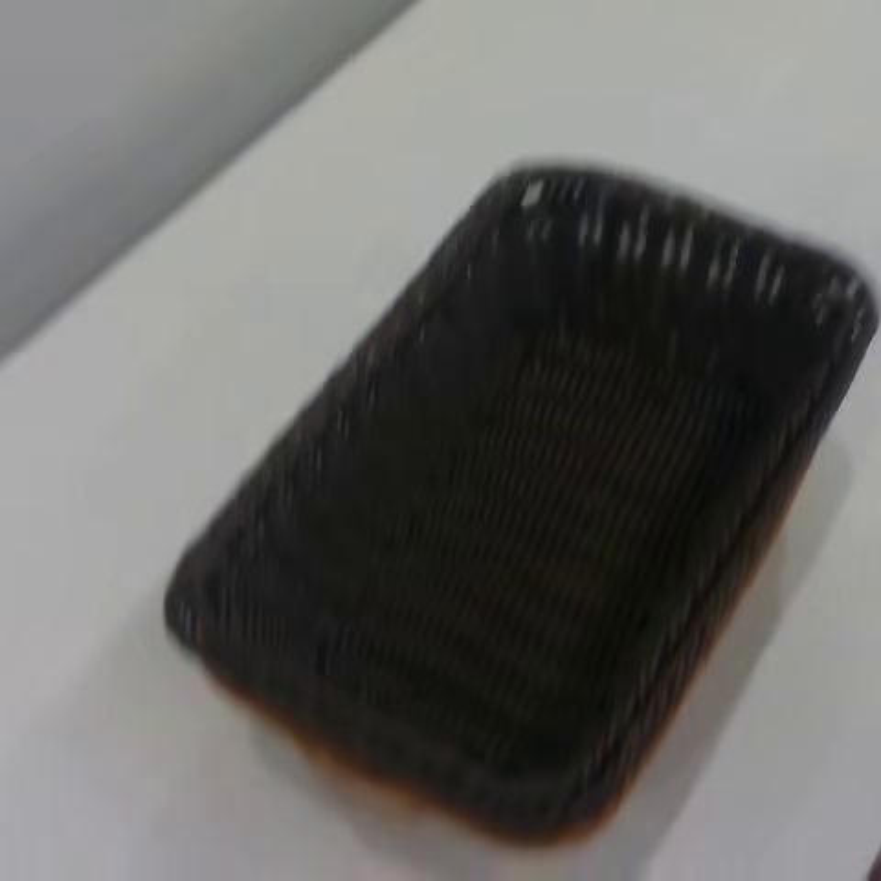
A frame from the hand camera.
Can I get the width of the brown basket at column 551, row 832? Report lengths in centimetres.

22.3cm

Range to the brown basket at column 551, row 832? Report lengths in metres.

0.407m

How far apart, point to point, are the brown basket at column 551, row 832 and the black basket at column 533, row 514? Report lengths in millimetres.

207mm

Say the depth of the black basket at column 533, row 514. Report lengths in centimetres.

58.4cm

